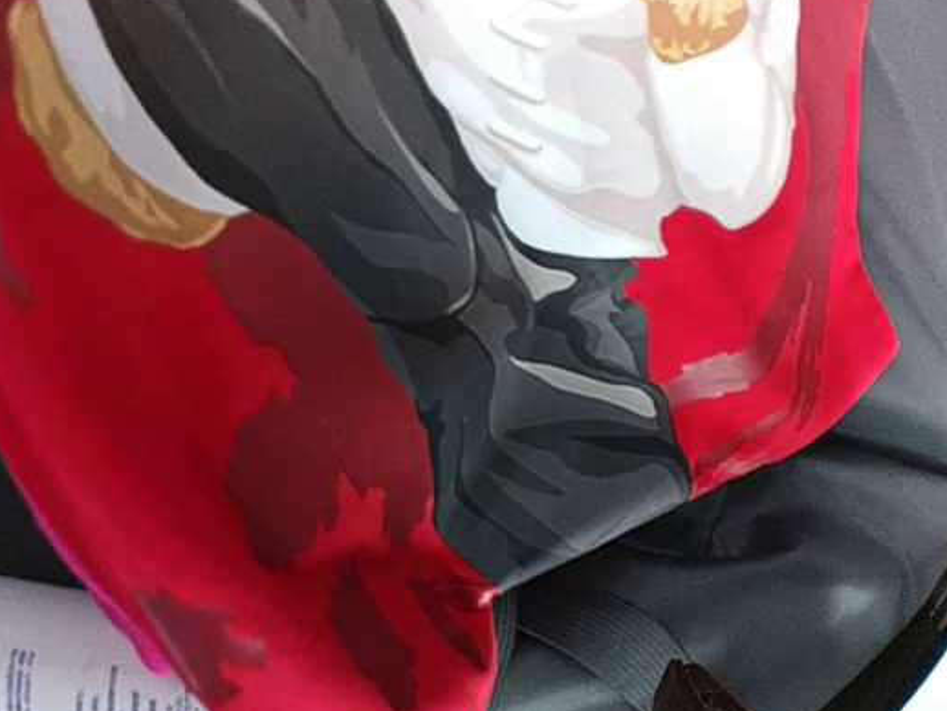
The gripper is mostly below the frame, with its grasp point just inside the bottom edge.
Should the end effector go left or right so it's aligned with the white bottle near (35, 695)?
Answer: Going by the photo, left.
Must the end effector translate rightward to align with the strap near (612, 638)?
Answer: yep
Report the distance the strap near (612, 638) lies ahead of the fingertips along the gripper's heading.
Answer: Approx. 5.9 centimetres.
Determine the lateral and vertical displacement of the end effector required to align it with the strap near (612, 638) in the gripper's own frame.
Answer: The gripper should go 3.8 centimetres to the right and 5.3 centimetres down.
